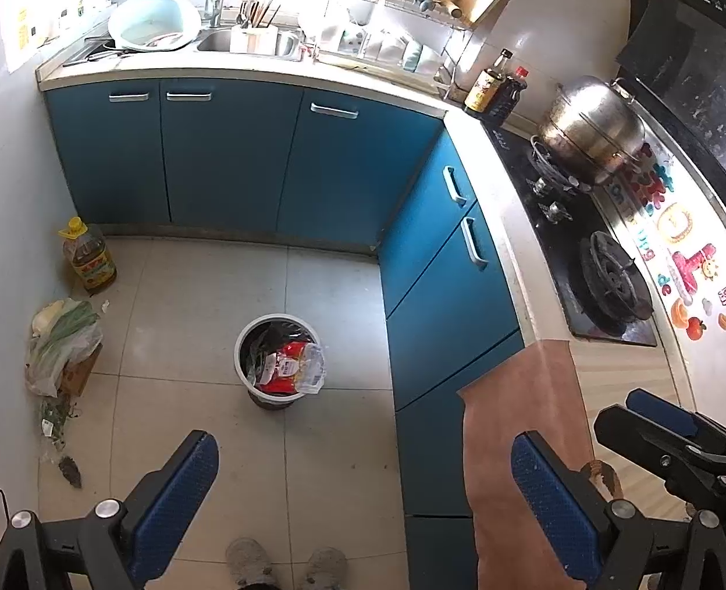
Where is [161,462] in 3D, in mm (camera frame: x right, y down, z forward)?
(-605, 491, 853)

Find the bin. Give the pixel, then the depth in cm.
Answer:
[277, 359], 94.8 cm

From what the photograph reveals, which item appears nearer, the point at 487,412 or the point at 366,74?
the point at 487,412

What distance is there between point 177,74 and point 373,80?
1.729 feet

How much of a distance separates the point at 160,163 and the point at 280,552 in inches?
48.69

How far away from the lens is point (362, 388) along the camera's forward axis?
47.23 inches

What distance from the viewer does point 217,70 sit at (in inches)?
28.28

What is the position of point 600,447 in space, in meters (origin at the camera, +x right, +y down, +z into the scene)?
(0.407, 0.247, 0.465)

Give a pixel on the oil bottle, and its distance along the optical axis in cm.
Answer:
[89, 253], 91.3 cm

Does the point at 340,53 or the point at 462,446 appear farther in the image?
the point at 340,53

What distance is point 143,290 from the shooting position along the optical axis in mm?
1119

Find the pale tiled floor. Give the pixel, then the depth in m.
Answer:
(337,283), 1.402 m

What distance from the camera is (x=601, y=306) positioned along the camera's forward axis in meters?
0.65

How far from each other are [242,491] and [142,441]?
34.8 cm

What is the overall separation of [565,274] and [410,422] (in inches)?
23.35

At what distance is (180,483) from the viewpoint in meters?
0.08

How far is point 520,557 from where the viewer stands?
1.417 ft

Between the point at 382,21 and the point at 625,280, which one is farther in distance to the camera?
the point at 382,21

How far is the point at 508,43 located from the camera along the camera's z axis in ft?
2.48

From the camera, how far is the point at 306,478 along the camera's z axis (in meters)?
0.98
